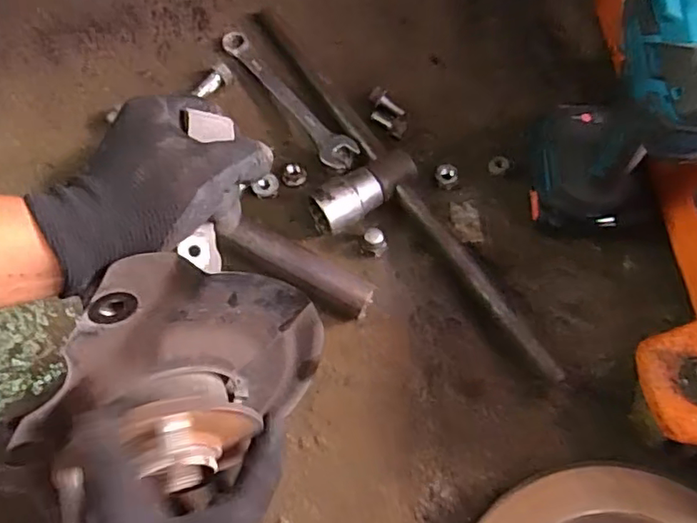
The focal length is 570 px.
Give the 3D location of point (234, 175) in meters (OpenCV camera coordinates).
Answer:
(-0.061, -0.046, 0.307)

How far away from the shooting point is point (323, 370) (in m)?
0.472

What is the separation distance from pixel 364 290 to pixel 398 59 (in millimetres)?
268

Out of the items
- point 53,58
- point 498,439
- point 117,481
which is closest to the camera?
point 117,481

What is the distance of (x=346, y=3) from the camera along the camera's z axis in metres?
0.616

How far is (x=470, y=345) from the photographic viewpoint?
470 millimetres

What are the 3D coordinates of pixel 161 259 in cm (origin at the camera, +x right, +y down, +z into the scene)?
(-9.6, -0.1, 29.2)

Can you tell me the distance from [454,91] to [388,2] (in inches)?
5.01

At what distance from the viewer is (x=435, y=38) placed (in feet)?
1.956

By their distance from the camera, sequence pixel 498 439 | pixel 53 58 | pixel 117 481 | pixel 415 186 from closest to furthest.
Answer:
pixel 117 481 < pixel 498 439 < pixel 415 186 < pixel 53 58

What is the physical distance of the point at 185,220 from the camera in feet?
0.963

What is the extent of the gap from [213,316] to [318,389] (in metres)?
0.172

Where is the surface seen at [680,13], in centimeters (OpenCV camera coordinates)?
(17.6, -13.2, 30.3)

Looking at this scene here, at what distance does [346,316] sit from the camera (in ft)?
1.524

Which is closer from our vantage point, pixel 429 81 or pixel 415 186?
pixel 415 186

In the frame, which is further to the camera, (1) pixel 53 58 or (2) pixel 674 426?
(1) pixel 53 58

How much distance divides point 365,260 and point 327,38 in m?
0.262

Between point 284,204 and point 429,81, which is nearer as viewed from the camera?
point 284,204

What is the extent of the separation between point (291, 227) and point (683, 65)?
0.323m

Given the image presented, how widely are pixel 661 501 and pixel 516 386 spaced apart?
0.125 metres

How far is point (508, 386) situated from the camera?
0.453 metres

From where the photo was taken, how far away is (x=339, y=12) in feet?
2.017

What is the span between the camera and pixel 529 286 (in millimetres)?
491
